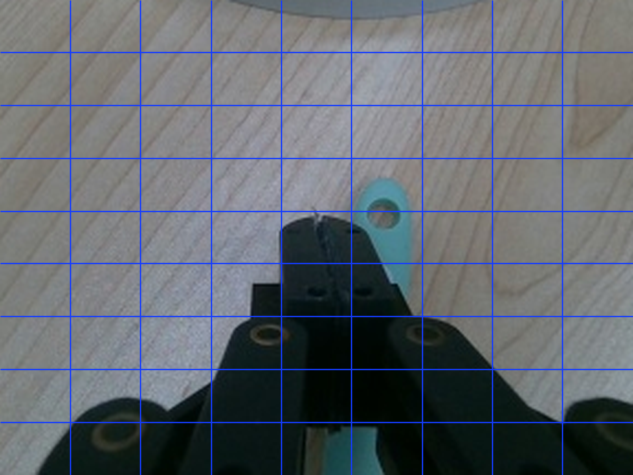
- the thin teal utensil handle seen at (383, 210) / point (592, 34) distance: 7.2 centimeters
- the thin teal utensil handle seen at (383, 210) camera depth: 11.9 centimeters
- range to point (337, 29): 12.6 centimeters
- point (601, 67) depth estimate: 12.7 centimeters
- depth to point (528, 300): 11.5 centimeters
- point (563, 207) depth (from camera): 12.0 centimeters
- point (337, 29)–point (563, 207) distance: 7.2 centimeters
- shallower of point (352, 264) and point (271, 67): point (352, 264)
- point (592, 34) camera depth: 12.9 centimeters
